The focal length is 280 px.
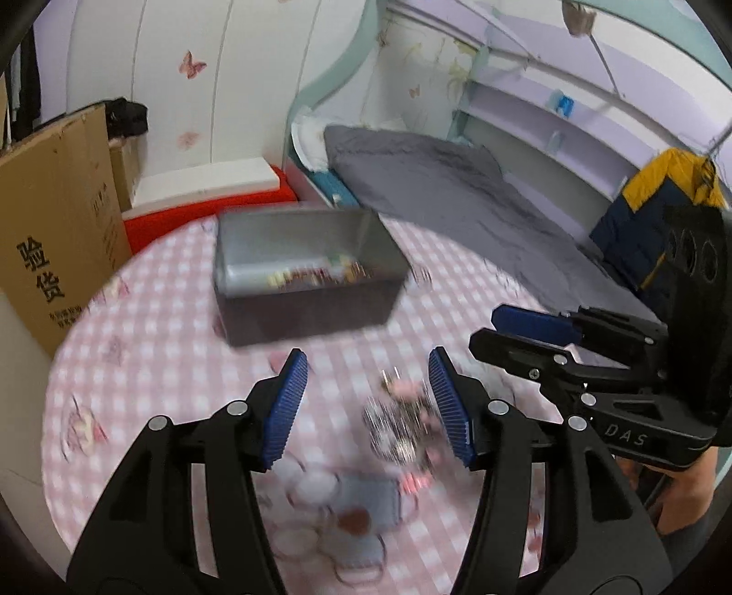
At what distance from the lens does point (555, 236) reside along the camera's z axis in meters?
1.013

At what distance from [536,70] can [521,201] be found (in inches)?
35.00

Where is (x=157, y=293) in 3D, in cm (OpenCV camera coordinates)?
(-19.5, 1.1, 20.9)

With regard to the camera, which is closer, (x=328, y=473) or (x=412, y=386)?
(x=328, y=473)

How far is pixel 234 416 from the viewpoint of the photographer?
6.9 cm

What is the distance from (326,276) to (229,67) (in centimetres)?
119.7

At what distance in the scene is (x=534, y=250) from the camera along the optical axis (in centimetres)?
87.3

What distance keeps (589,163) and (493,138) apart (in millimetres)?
681

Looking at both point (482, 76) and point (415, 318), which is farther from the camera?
point (482, 76)

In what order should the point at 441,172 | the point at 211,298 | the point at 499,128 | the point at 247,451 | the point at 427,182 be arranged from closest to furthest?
the point at 247,451, the point at 211,298, the point at 427,182, the point at 441,172, the point at 499,128

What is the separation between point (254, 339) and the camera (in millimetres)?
196

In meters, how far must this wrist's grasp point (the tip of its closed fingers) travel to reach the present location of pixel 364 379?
0.088

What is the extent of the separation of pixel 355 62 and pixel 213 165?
0.839 m

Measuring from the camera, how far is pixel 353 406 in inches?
7.47

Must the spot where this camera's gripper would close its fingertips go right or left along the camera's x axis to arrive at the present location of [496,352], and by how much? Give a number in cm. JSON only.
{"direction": "right", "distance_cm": 6.4}

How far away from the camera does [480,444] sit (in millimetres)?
63

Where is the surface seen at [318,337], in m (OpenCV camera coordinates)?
(-0.040, 0.045, 0.223)

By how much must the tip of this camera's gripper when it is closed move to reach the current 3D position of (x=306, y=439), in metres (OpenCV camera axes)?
(-0.040, 0.069, 0.033)

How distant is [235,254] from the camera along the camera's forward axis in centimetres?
24.2

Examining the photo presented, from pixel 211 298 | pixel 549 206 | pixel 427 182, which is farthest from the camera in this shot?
pixel 549 206

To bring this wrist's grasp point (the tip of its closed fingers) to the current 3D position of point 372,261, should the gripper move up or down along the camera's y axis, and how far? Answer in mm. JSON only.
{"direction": "up", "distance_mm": 54}

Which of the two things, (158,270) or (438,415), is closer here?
(438,415)

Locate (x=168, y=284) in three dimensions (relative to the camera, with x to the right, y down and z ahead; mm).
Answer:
(-189, 2, 221)

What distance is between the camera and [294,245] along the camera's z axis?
0.861ft

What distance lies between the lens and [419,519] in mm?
134

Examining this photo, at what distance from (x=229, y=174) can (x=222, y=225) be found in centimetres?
104.3

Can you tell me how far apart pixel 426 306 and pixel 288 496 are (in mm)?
214
